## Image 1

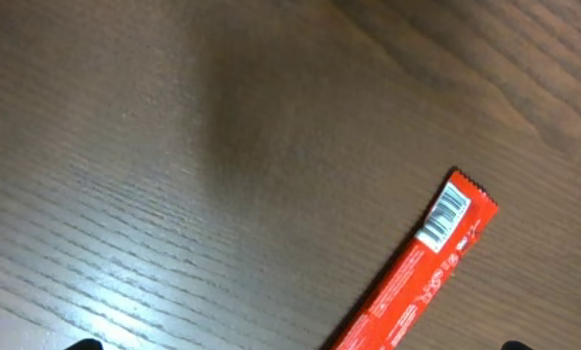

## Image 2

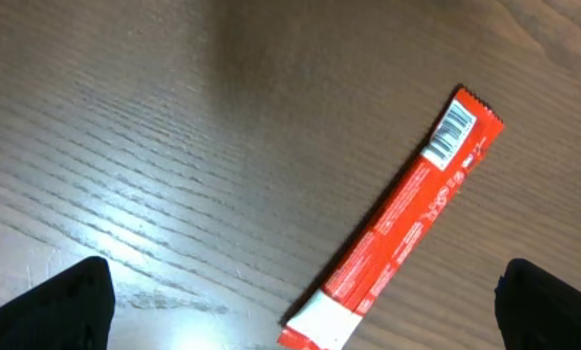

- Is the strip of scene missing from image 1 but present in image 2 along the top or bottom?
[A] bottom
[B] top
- A
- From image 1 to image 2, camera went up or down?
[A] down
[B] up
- A
